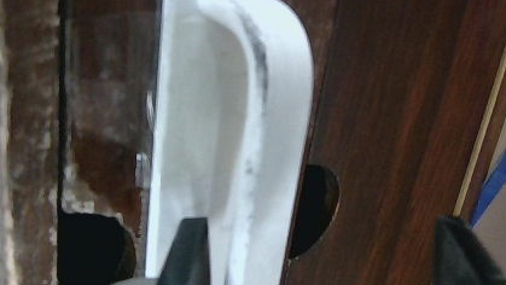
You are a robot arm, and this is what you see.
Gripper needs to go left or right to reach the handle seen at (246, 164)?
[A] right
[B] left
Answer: [B]
